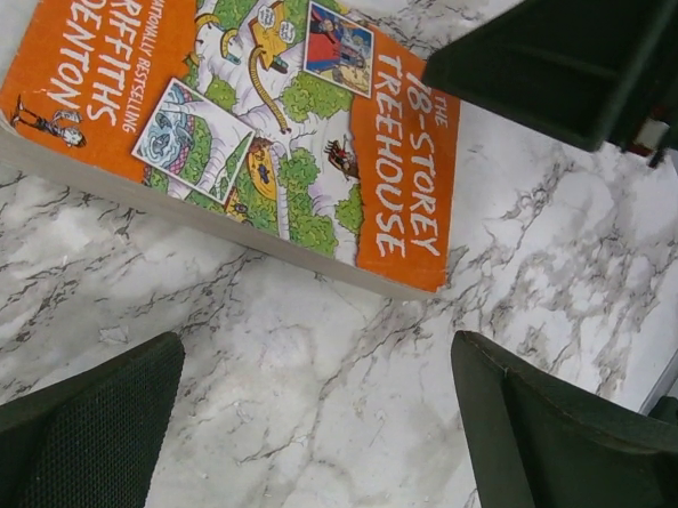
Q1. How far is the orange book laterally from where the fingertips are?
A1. left: 0.03 metres

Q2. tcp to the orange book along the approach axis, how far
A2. about 0.11 metres

